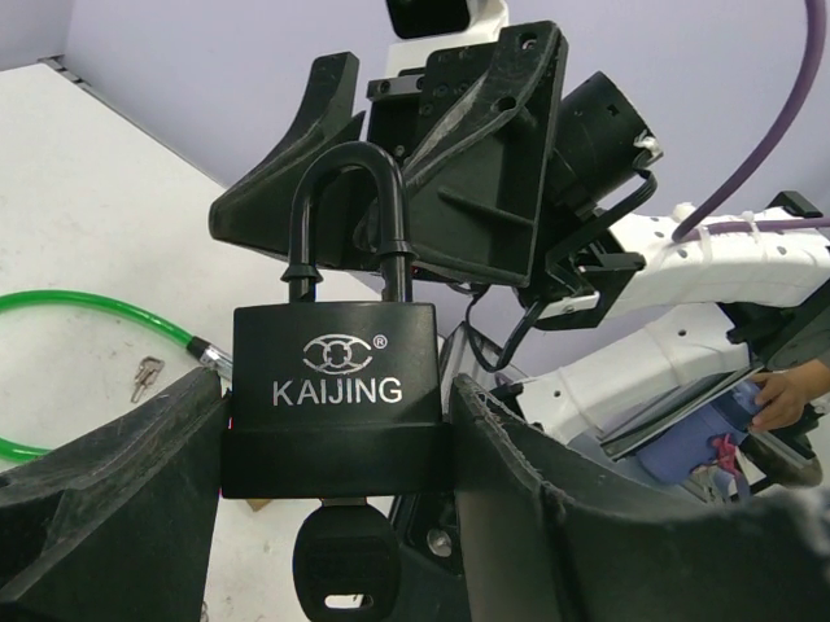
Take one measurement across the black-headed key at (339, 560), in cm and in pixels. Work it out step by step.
True size ~ 2.6 cm
Opposite edges: (293, 560), (400, 560)
Size in the image = 400 - 293 = 107 px
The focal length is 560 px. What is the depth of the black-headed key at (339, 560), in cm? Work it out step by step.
Distance from the camera = focal length * true size / size in the image = 560 * 2.6 / 107 = 13.6 cm
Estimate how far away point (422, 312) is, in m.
0.144
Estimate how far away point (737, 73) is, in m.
0.628
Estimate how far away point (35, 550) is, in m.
0.064
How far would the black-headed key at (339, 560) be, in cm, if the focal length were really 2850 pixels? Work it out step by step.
Distance from the camera = focal length * true size / size in the image = 2850 * 2.6 / 107 = 69.3 cm
